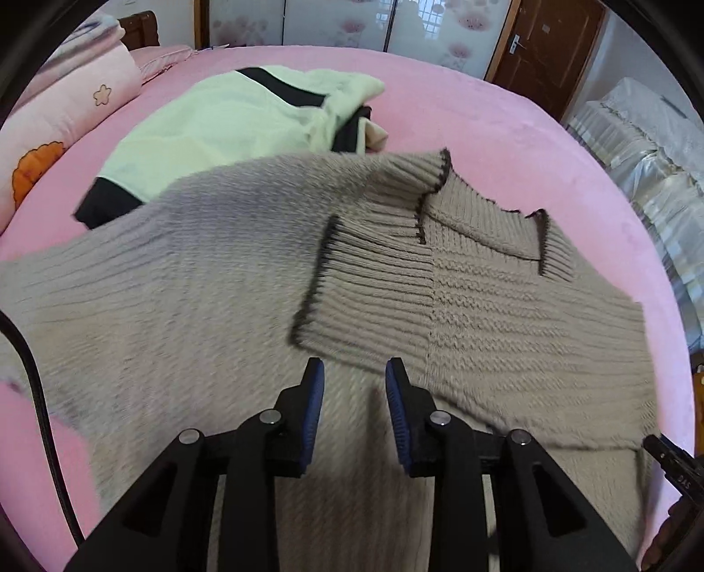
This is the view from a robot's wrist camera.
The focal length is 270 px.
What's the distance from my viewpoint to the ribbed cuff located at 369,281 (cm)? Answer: 16.2
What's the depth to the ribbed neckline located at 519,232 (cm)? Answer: 21.2
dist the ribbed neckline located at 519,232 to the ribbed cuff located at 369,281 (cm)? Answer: 16.4
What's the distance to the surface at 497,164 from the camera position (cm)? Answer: 30.4
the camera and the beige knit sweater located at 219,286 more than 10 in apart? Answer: no
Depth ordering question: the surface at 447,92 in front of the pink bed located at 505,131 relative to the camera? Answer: no
